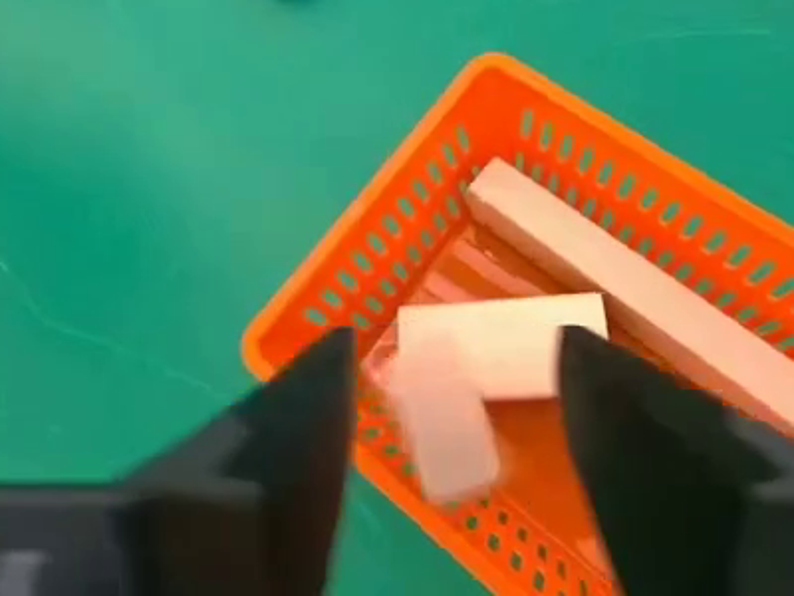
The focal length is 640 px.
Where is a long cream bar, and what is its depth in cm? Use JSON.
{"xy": [648, 306], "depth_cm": 17.8}
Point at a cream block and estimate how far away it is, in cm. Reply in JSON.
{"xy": [481, 356], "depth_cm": 18.1}
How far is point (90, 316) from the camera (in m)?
0.243
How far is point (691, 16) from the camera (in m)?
0.234
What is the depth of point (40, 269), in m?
0.253
